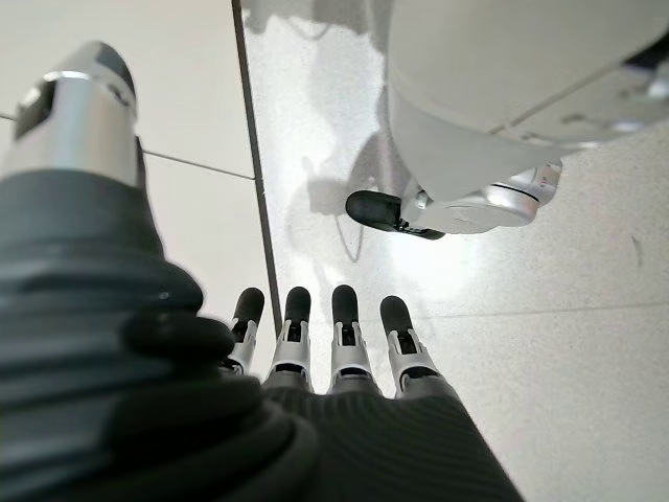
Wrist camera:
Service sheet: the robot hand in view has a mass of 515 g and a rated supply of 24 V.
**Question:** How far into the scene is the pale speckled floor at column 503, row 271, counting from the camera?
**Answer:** 58.3 cm.

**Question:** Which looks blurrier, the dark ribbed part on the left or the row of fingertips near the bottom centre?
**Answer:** The dark ribbed part on the left is blurrier.

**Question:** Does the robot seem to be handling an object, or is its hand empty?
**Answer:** Its hand looks empty

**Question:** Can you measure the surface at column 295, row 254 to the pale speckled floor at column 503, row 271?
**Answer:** 37.2 cm.

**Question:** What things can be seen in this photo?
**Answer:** Robotic fingers, white and dark robot parts, pale floor

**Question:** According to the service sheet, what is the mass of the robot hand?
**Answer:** The robot hand has a mass of 515 g.

